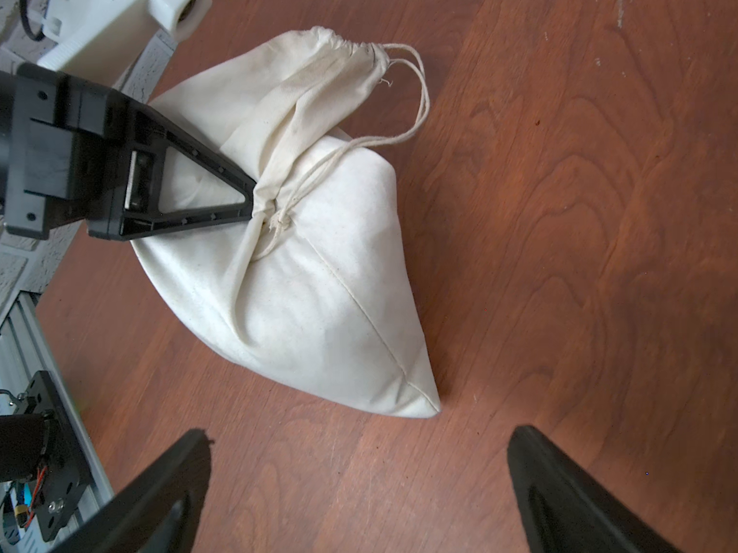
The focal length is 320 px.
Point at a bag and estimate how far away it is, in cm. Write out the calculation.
Pixel: (293, 296)
Edge pixels: (276, 37), (288, 385)
Size in pixels = √((288 − 276)² + (385 − 37)²) = 348 px
Actual size ≈ 18.8 cm
Distance from the camera = focal length × actual size ÷ size in pixels = 320 × 18.8 ÷ 348 = 17.3 cm
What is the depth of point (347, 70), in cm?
19.2
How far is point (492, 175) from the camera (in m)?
0.229
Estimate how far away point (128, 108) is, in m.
0.153
